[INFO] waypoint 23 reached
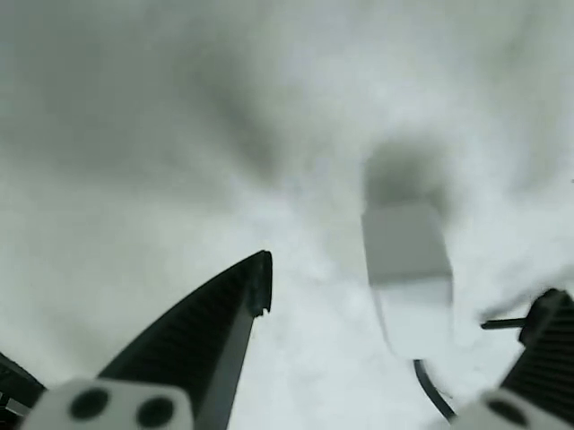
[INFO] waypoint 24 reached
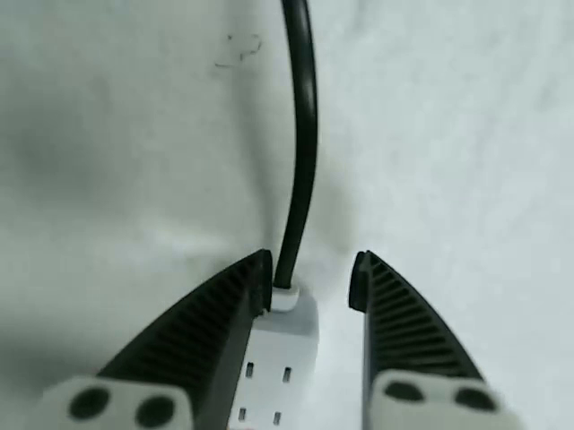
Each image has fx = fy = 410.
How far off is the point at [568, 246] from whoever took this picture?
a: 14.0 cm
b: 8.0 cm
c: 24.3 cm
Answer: a
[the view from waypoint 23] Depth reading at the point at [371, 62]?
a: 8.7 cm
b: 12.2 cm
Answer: b
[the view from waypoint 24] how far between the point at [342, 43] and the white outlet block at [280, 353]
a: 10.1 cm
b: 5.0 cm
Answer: a
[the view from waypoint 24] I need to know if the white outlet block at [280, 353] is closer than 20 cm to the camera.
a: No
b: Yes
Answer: b
